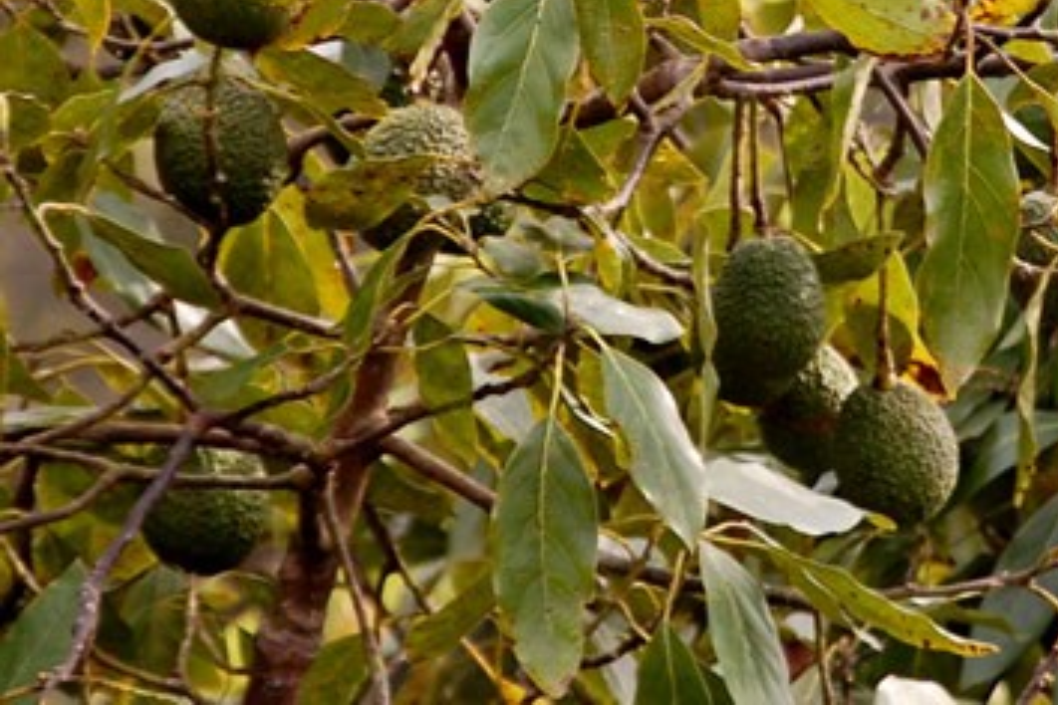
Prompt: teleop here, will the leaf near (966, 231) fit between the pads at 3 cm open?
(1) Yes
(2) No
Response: (2)

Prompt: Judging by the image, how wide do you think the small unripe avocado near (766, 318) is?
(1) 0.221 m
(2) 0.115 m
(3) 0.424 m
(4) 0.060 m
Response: (4)

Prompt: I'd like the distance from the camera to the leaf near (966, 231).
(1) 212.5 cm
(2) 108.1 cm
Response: (1)

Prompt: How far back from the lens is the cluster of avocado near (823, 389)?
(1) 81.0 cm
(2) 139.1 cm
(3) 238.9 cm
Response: (3)

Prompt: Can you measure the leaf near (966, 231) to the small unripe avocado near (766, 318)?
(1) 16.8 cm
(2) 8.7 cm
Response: (1)

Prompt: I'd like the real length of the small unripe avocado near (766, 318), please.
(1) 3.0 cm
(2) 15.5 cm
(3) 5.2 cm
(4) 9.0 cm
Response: (4)

